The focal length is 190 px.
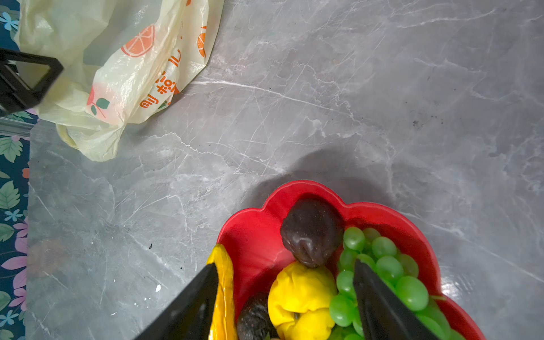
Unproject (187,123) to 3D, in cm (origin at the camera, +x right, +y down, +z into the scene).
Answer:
(-16.3, -6.9, 33.5)

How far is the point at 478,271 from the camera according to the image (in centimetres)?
17.0

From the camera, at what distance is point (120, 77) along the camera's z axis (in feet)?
0.83

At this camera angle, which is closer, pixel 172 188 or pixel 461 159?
pixel 461 159

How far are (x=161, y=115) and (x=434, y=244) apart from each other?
0.45 m

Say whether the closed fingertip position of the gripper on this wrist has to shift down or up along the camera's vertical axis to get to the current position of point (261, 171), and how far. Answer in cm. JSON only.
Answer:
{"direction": "up", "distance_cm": 4.4}

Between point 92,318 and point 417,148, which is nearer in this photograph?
point 417,148

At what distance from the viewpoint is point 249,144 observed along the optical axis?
0.917 feet

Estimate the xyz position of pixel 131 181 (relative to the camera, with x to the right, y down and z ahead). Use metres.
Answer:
(-0.296, 0.028, 0.378)

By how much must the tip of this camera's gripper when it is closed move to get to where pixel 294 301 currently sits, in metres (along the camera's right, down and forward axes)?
(0.012, 0.060, 0.072)

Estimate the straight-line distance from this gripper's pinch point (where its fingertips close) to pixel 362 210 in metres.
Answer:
0.11

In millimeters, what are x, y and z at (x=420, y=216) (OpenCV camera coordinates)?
(141, 48, 192)

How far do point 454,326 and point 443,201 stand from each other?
96mm

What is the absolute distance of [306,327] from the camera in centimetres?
15.8

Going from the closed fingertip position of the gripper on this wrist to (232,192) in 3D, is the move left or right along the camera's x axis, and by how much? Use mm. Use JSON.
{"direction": "left", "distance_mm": 70}

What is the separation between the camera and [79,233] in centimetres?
43.2

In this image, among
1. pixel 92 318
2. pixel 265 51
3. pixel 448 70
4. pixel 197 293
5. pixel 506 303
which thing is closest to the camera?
pixel 197 293

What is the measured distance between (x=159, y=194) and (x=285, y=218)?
276 millimetres

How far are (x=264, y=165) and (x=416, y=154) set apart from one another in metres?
0.18

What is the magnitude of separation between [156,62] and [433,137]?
1.144ft

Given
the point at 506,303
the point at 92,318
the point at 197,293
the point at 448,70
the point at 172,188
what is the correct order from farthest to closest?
the point at 92,318, the point at 172,188, the point at 448,70, the point at 506,303, the point at 197,293

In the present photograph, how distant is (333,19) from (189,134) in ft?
0.89

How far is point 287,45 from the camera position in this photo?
0.28 metres

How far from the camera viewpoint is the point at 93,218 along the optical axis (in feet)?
1.36

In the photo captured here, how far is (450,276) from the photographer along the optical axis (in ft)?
0.58

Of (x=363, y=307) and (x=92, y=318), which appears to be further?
(x=92, y=318)

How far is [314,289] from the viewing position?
0.547 ft
